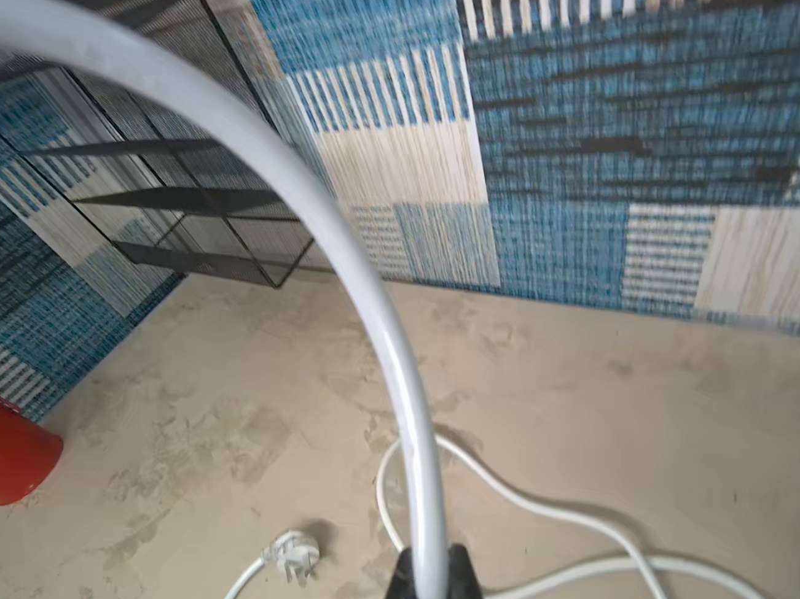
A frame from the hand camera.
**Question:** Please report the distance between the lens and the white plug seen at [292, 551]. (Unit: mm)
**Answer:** About 348 mm from the camera.

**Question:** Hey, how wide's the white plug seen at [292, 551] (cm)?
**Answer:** Something like 4.1 cm.

